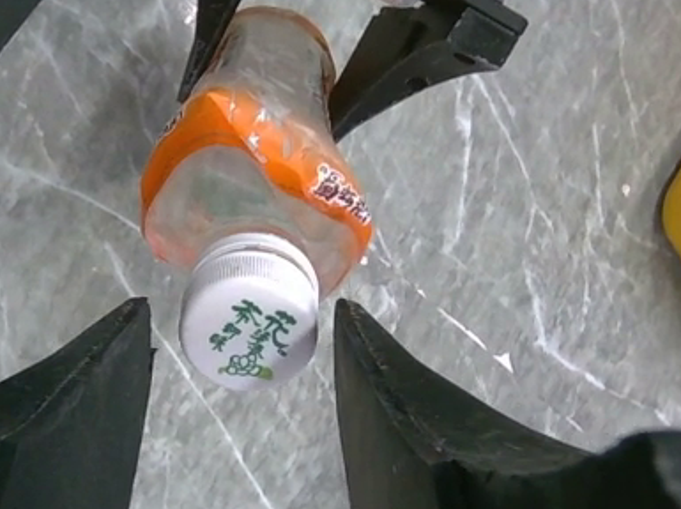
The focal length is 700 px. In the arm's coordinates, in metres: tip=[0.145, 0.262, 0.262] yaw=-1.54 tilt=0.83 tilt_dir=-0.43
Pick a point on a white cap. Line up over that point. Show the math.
White cap: at (248, 310)
Going straight down, the gripper lands at: (239, 317)
Gap right in the picture ≈ -0.001 m
Gap up in the picture ≈ 0.003 m
Picture right, in the arm's axes = (cos(yaw), sin(yaw)) = (cos(-1.54), sin(-1.54)) = (0.031, -1.000)
Picture up, in the arm's axes = (-sin(yaw), cos(yaw)) = (1.000, 0.031)
Move = gap right × picture right + gap up × picture up = -0.001 × (0.031, -1.000) + 0.003 × (1.000, 0.031) = (0.003, 0.001) m
New position = tip + move = (0.145, 0.262) + (0.003, 0.001) = (0.148, 0.263) m
Length of the move = √(0.003² + 0.001²) = 0.003 m
Lined up before the move (within 0.02 m)? 0.003 < 0.02, so yes
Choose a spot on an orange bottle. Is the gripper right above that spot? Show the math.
Orange bottle: at (253, 204)
Going straight down, the gripper lands at: (239, 317)
Gap right in the picture ≈ 0.017 m
Gap up in the picture ≈ 0.020 m
Picture right, in the arm's axes = (cos(yaw), sin(yaw)) = (cos(-1.54), sin(-1.54)) = (0.031, -1.000)
Picture up, in the arm's axes = (-sin(yaw), cos(yaw)) = (1.000, 0.031)
Move = gap right × picture right + gap up × picture up = 0.017 × (0.031, -1.000) + 0.020 × (1.000, 0.031) = (0.021, -0.016) m
New position = tip + move = (0.145, 0.262) + (0.021, -0.016) = (0.166, 0.246) m
Length of the move = √(0.021² + (-0.016)²) = 0.026 m
Lined up (within 0.02 m)? 0.026 ≥ 0.02, so no
